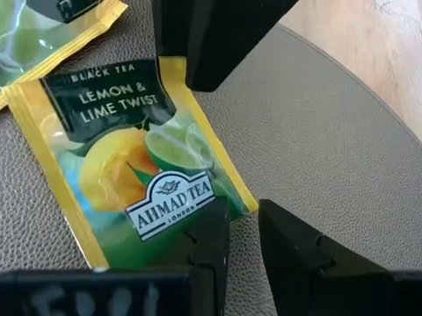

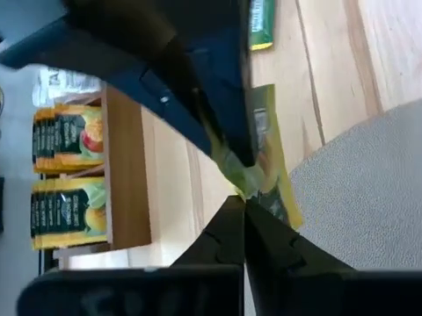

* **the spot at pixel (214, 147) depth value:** 10.5cm.
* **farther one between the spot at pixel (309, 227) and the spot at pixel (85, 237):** The spot at pixel (85, 237).
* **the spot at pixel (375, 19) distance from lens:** 21.2cm.
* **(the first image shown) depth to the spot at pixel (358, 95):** 16.3cm.
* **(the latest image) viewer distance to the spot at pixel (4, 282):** 209.7cm.
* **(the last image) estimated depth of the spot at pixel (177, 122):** 9.9cm.
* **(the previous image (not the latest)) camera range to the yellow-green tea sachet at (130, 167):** 9.9cm.
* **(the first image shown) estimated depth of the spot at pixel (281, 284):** 7.9cm.
